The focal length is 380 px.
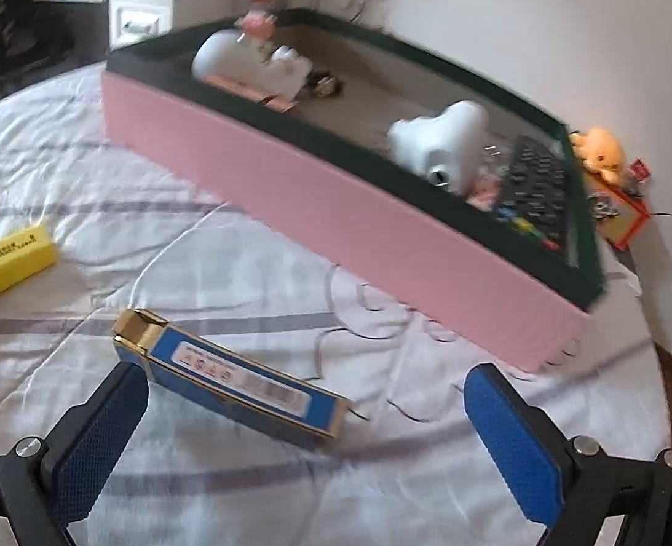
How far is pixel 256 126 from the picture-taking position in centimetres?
14.9

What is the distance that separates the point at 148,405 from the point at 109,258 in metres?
0.069

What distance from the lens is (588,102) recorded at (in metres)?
0.918

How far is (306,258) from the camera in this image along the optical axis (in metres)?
0.172

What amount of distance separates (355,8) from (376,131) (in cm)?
109.3

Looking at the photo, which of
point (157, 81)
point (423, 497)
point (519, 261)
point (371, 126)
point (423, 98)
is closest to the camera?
point (423, 497)

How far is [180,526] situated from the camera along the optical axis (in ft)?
0.288

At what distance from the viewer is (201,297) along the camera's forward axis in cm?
14.3

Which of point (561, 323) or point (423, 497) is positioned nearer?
point (423, 497)

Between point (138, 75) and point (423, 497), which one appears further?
point (138, 75)

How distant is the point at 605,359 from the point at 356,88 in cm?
29.1

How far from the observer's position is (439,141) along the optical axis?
7.54 inches

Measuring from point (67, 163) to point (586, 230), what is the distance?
0.282m

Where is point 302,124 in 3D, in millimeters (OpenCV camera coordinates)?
(-13, -58, 141)

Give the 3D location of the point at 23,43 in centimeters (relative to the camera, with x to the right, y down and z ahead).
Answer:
(-132.8, -99.1, 98.4)

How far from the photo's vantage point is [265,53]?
0.196 metres

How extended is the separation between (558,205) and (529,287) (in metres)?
0.084

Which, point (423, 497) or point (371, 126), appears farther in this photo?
point (371, 126)

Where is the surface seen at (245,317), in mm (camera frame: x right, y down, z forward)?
(-35, 17, 143)

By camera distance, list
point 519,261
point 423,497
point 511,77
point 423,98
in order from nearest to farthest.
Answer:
point 423,497 < point 519,261 < point 423,98 < point 511,77

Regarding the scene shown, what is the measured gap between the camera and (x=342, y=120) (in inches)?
10.34

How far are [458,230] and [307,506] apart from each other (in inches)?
4.30

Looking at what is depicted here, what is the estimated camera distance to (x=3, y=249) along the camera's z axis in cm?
11.2
